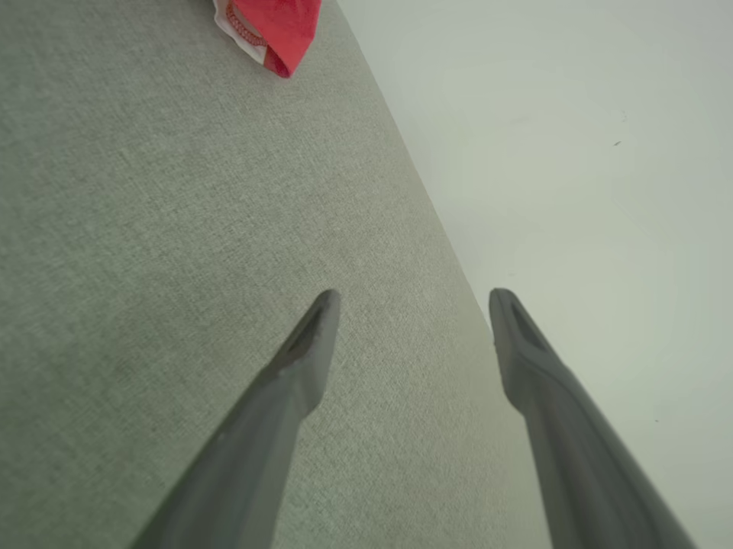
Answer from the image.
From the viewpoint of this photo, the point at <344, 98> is 0.312m away.
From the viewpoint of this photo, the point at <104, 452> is 0.121m away.
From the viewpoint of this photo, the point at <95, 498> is 0.116m away.
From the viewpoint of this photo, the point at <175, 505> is 0.056m away.
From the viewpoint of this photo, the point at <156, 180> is 0.156m away.
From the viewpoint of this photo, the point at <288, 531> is 0.156m away.
